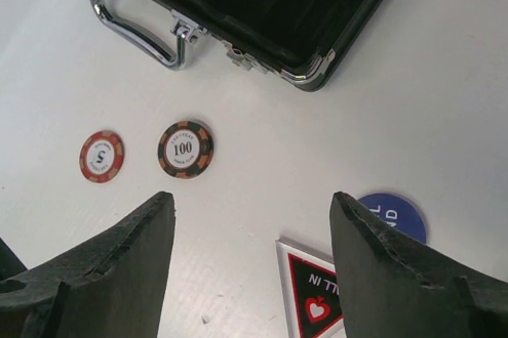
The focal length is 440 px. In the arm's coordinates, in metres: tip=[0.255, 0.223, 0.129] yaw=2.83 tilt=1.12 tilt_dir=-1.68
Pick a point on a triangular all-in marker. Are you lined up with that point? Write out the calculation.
Triangular all-in marker: at (309, 283)
Going straight down, the gripper lands at: (335, 215)
Error right in the picture: about -0.017 m
Error up in the picture: about -0.040 m
Picture right, in the arm's axes = (cos(yaw), sin(yaw)) = (cos(2.83), sin(2.83)) = (-0.952, 0.307)
Picture up, in the arm's axes = (-sin(yaw), cos(yaw)) = (-0.307, -0.952)
Move = error right * picture right + error up * picture up = -0.017 * (-0.952, 0.307) + (-0.040) * (-0.307, -0.952) = (0.028, 0.033) m
New position = tip + move = (0.255, 0.223) + (0.028, 0.033) = (0.283, 0.256) m
Length of the move = sqrt(0.028^2 + 0.033^2) = 0.043 m
Lined up (within 0.02 m)? 0.043 >= 0.02, so no
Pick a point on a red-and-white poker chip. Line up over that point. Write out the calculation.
Red-and-white poker chip: at (101, 158)
Going straight down, the gripper lands at: (335, 215)
Error right in the picture: about -0.179 m
Error up in the picture: about 0.045 m
Picture right, in the arm's axes = (cos(yaw), sin(yaw)) = (cos(2.83), sin(2.83)) = (-0.952, 0.307)
Picture up, in the arm's axes = (-sin(yaw), cos(yaw)) = (-0.307, -0.952)
Move = error right * picture right + error up * picture up = -0.179 * (-0.952, 0.307) + 0.045 * (-0.307, -0.952) = (0.157, -0.098) m
New position = tip + move = (0.255, 0.223) + (0.157, -0.098) = (0.412, 0.125) m
Length of the move = sqrt(0.157^2 + (-0.098)^2) = 0.185 m
Lined up already (within 0.02 m)? 0.185 >= 0.02, so no
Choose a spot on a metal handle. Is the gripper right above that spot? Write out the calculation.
Metal handle: at (137, 35)
Going straight down, the gripper lands at: (335, 215)
Error right in the picture: about -0.145 m
Error up in the picture: about 0.137 m
Picture right, in the arm's axes = (cos(yaw), sin(yaw)) = (cos(2.83), sin(2.83)) = (-0.952, 0.307)
Picture up, in the arm's axes = (-sin(yaw), cos(yaw)) = (-0.307, -0.952)
Move = error right * picture right + error up * picture up = -0.145 * (-0.952, 0.307) + 0.137 * (-0.307, -0.952) = (0.096, -0.175) m
New position = tip + move = (0.255, 0.223) + (0.096, -0.175) = (0.351, 0.048) m
Length of the move = sqrt(0.096^2 + (-0.175)^2) = 0.200 m
Lined up (within 0.02 m)? 0.200 >= 0.02, so no
